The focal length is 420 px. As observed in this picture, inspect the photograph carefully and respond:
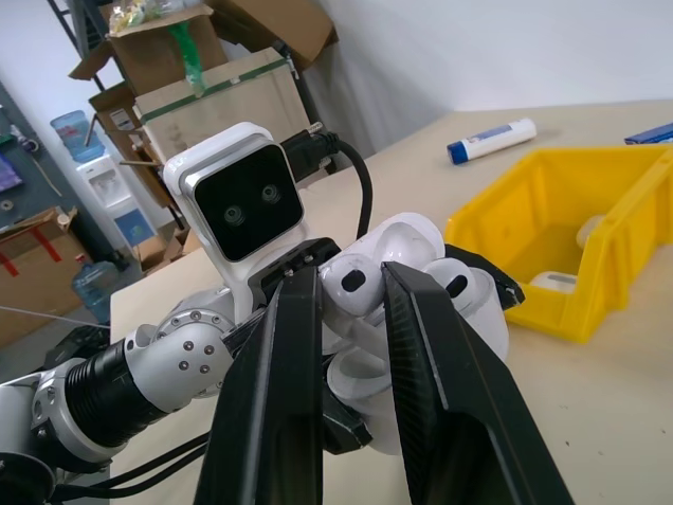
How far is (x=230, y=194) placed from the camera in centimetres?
16.8

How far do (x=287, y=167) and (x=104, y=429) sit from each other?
187 mm

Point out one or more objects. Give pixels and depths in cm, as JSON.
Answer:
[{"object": "earbud", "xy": [352, 282], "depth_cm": 10.0}]

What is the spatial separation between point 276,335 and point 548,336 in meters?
0.285

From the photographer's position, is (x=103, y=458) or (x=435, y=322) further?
(x=103, y=458)

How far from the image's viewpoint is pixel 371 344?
0.344 ft

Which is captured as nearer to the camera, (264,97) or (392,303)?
(392,303)

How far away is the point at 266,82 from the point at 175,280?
2.099ft

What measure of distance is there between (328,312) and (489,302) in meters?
0.046

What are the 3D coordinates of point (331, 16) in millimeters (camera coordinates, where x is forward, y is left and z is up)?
(1157, 13, 658)

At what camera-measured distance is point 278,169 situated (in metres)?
0.178

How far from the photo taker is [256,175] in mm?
173

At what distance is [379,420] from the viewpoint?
115mm

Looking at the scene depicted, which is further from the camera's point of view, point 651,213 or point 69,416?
point 651,213

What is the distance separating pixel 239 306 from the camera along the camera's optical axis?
0.639ft

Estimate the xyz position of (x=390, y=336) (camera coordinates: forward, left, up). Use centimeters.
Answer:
(8.6, -1.1, -1.7)

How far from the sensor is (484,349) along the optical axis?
0.067 m

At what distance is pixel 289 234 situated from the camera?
189 mm
